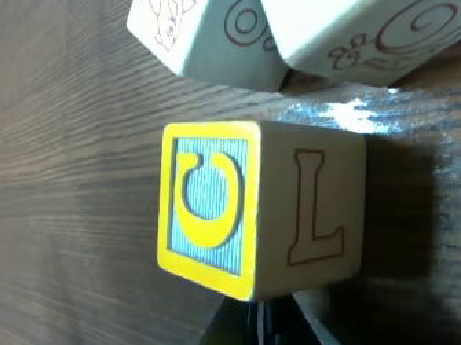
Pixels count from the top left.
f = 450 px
I'm wondering whether the yellow-faced cube is less wide than 5.2 cm. Yes.
How long is the yellow-faced cube from one end to the other? Roughly is fine. 4 cm.
What distance is the yellow-faced cube from the camera at? Roughly is fine. 7 cm.
